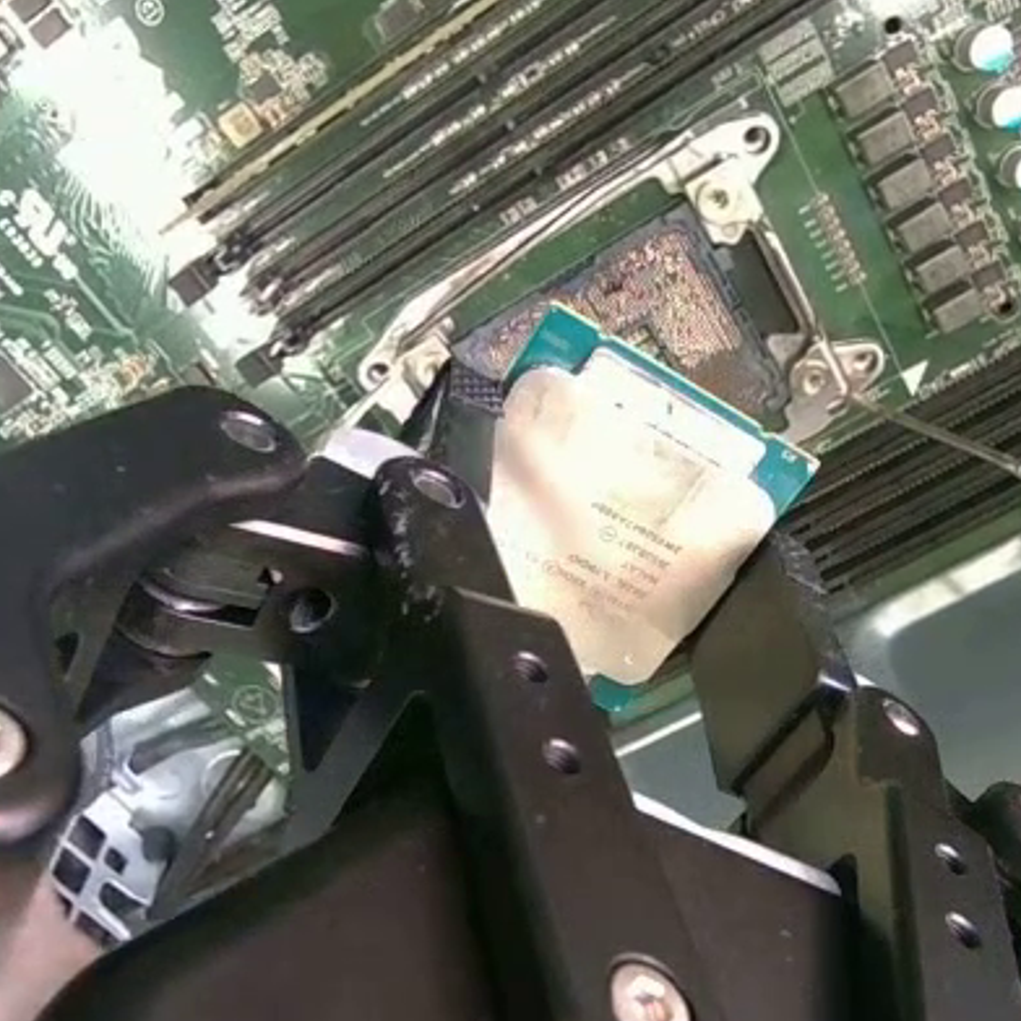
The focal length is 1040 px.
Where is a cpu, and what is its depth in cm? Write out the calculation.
Position in the image: (660, 501)
Opposite edges: (495, 406), (723, 593)
Size in pixels = sqrt((723 - 495)^2 + (593 - 406)^2) = 295 px
Physical size: about 4.5 cm
Distance = focal length * physical size / size in pixels = 1040 * 4.5 / 295 = 15.9 cm
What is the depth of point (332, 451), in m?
0.12
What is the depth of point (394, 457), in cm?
12.7
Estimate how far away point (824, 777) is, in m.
0.12
